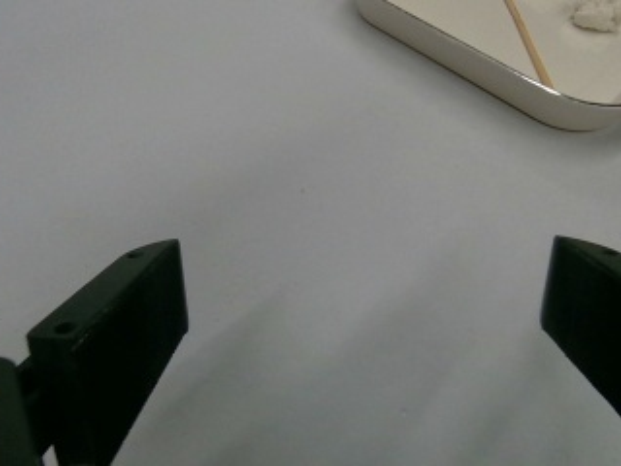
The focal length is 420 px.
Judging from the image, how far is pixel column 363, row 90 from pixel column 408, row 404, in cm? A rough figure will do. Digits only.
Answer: 13
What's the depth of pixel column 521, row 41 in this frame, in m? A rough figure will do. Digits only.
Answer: 0.20
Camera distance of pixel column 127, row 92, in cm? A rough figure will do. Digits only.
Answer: 18
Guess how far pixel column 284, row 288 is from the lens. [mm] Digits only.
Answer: 130
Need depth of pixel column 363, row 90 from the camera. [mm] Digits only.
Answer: 182
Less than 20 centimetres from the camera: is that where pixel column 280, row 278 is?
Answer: yes
